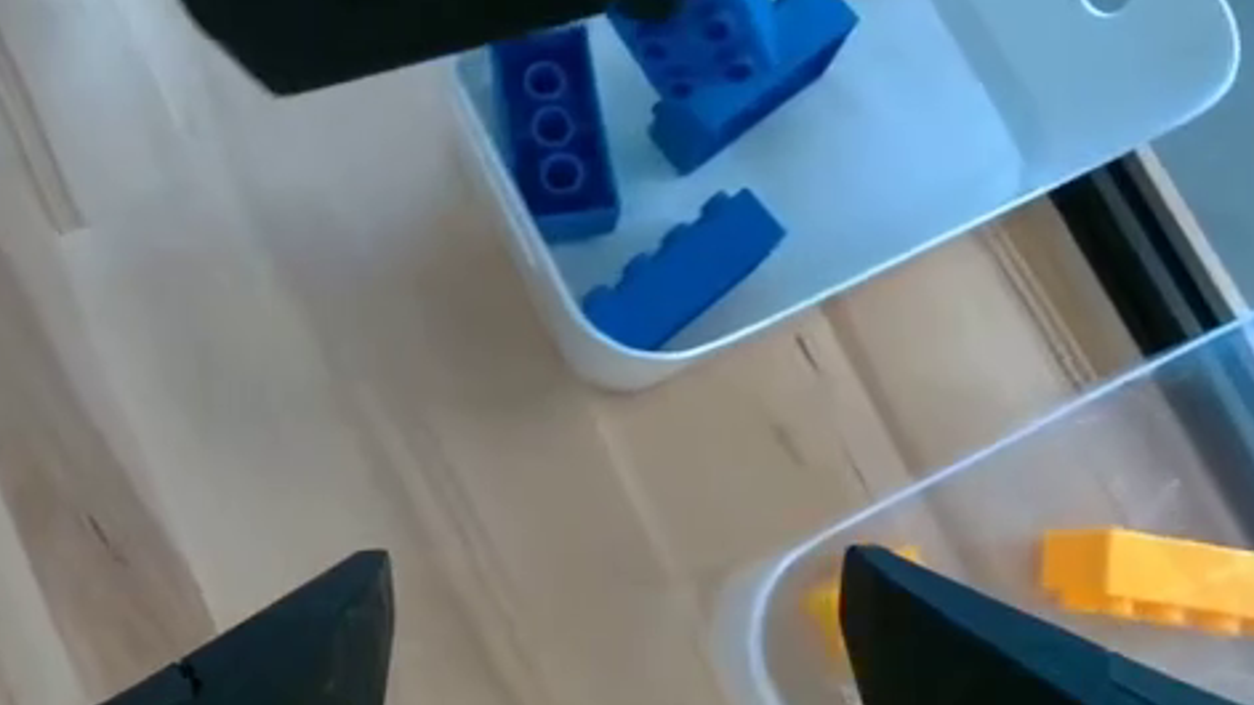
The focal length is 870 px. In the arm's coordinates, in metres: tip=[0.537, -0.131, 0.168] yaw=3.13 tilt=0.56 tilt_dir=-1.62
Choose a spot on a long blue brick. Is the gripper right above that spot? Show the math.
Long blue brick: at (714, 115)
Where the gripper would land: (559, 601)
Error right in the image ≈ 0.046 m
Error up in the image ≈ 0.150 m
Image right, in the arm's axes = (cos(yaw), sin(yaw)) = (cos(3.13), sin(3.13)) = (-1.000, 0.012)
Image up, in the arm's axes = (-sin(yaw), cos(yaw)) = (-0.012, -1.000)
Move = error right * image right + error up * image up = 0.046 * (-1.000, 0.012) + 0.150 * (-0.012, -1.000) = (-0.048, -0.149) m
New position = tip + move = (0.537, -0.131) + (-0.048, -0.149) = (0.489, -0.280) m
Distance to move = sqrt((-0.048)^2 + (-0.149)^2) = 0.157 m
Lined up (within 0.02 m)? 0.157 >= 0.02, so no
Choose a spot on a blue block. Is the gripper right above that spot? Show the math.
Blue block: at (677, 278)
Where the gripper would land: (559, 601)
Error right in the image ≈ 0.033 m
Error up in the image ≈ 0.093 m
Image right, in the arm's axes = (cos(yaw), sin(yaw)) = (cos(3.13), sin(3.13)) = (-1.000, 0.012)
Image up, in the arm's axes = (-sin(yaw), cos(yaw)) = (-0.012, -1.000)
Move = error right * image right + error up * image up = 0.033 * (-1.000, 0.012) + 0.093 * (-0.012, -1.000) = (-0.034, -0.093) m
New position = tip + move = (0.537, -0.131) + (-0.034, -0.093) = (0.503, -0.224) m
Distance to move = sqrt((-0.034)^2 + (-0.093)^2) = 0.099 m
Lined up (within 0.02 m)? 0.099 >= 0.02, so no
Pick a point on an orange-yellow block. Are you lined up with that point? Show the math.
Orange-yellow block: at (1132, 575)
Where the gripper would land: (559, 601)
Error right in the image ≈ 0.165 m
Error up in the image ≈ 0.007 m
Image right, in the arm's axes = (cos(yaw), sin(yaw)) = (cos(3.13), sin(3.13)) = (-1.000, 0.012)
Image up, in the arm's axes = (-sin(yaw), cos(yaw)) = (-0.012, -1.000)
Move = error right * image right + error up * image up = 0.165 * (-1.000, 0.012) + 0.007 * (-0.012, -1.000) = (-0.165, -0.005) m
New position = tip + move = (0.537, -0.131) + (-0.165, -0.005) = (0.372, -0.136) m
Distance to move = sqrt((-0.165)^2 + (-0.005)^2) = 0.165 m
Lined up (within 0.02 m)? 0.165 >= 0.02, so no
